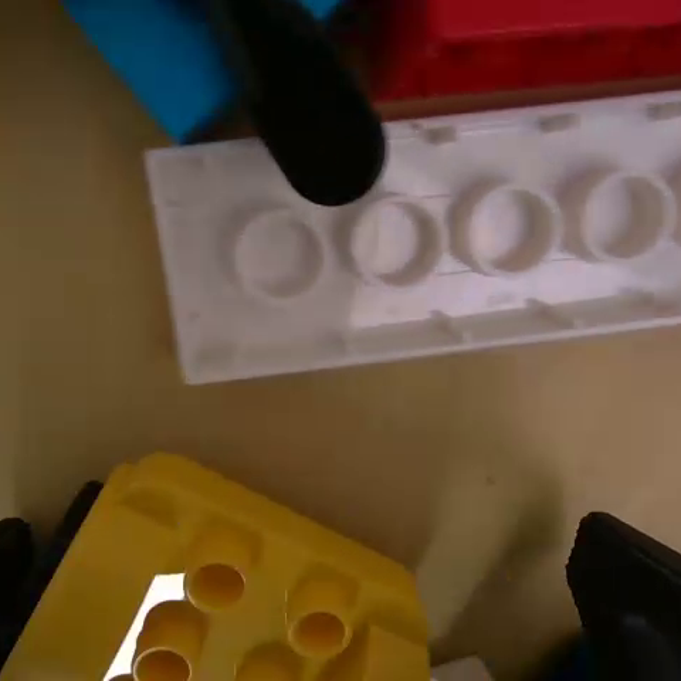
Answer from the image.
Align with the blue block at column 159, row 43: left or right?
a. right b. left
b.

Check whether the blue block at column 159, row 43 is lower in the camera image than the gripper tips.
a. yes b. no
b.

